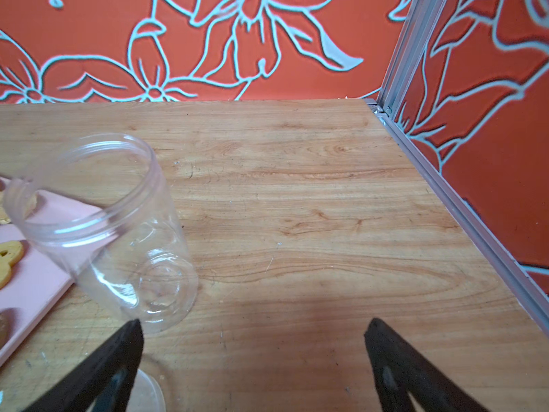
Say how far the tool tip is from the tray at pixel (39, 271). Answer in cm. A rough figure will do. Answer: 21
